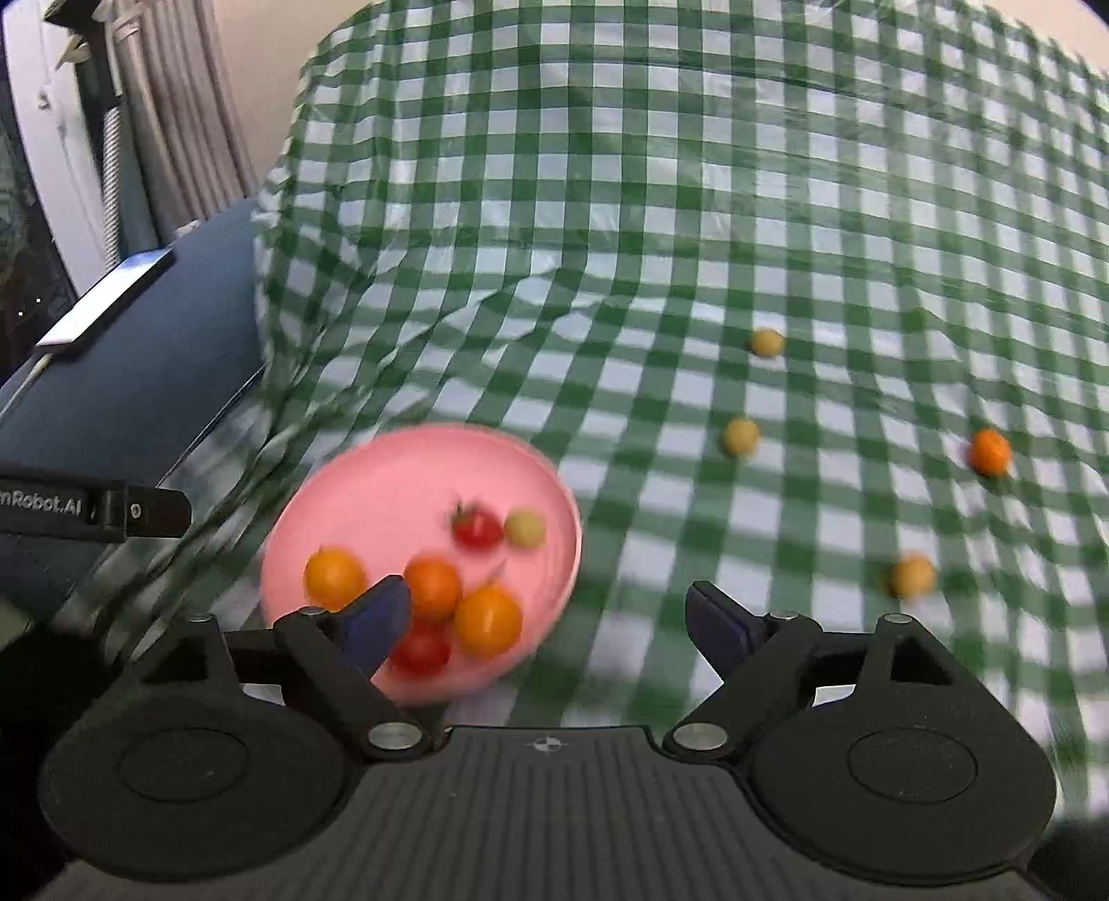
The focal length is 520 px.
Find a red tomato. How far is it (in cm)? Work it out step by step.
Position in the image: (477, 529)
Opposite edges: (449, 527), (502, 527)
Size in pixels = 502 - 449 = 53 px
Actual size ≈ 3.3 cm
Depth = focal length · actual size / size in pixels = 520 · 3.3 / 53 = 32.4 cm
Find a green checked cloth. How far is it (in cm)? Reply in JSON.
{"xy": [624, 208], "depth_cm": 51.8}
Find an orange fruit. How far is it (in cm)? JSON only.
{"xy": [990, 452], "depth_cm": 30.1}
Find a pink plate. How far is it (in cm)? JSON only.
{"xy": [416, 479], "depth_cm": 35.5}
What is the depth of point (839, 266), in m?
0.451
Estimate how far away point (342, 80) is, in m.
0.487
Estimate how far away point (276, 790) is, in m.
0.042
